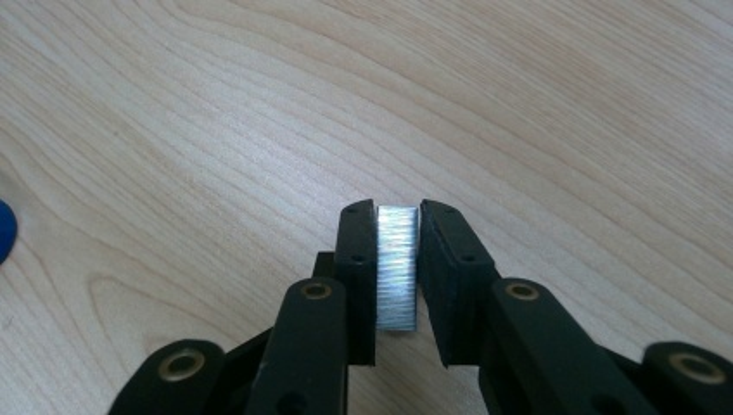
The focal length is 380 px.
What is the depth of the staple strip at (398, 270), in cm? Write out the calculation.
True span ~ 3.2 cm
Opposite edges: (398, 206), (398, 331)
Apparent span = 331 - 206 = 125 px
Distance = focal length * true span / apparent span = 380 * 3.2 / 125 = 9.7 cm
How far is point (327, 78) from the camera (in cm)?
13.7
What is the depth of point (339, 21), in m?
0.144
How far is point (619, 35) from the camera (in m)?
0.138
